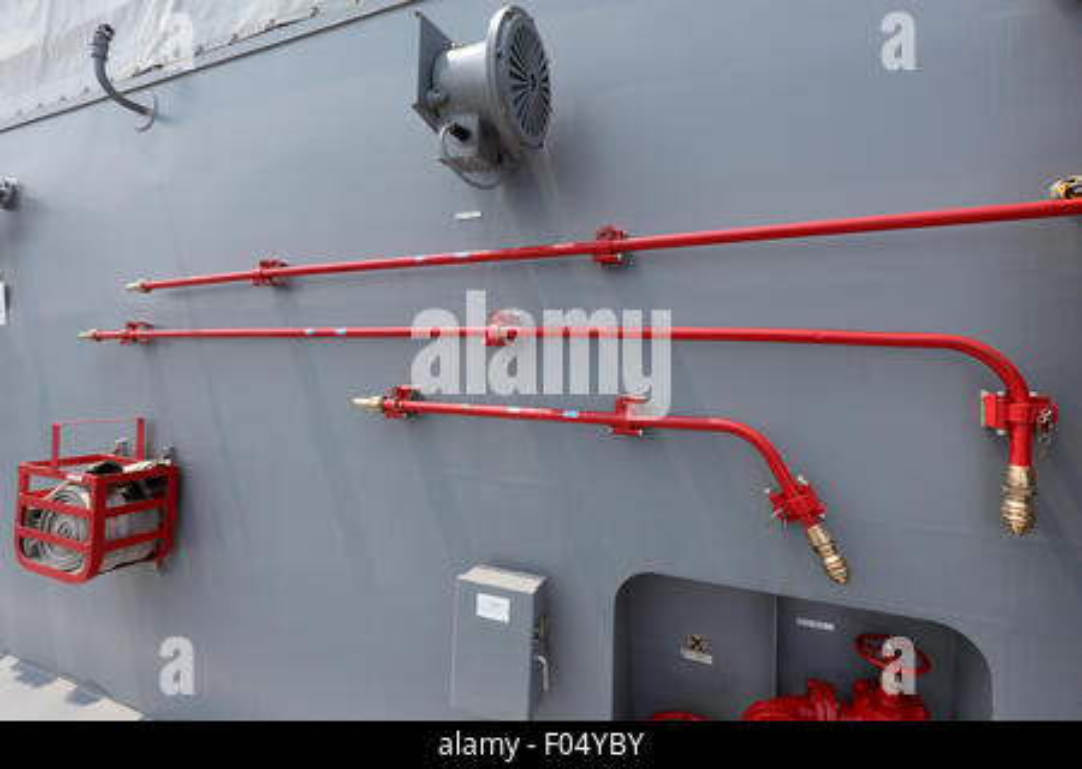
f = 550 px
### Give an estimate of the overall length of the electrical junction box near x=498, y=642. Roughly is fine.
Looks like 17 in.

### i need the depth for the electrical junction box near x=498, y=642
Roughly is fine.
The depth is 63 in.

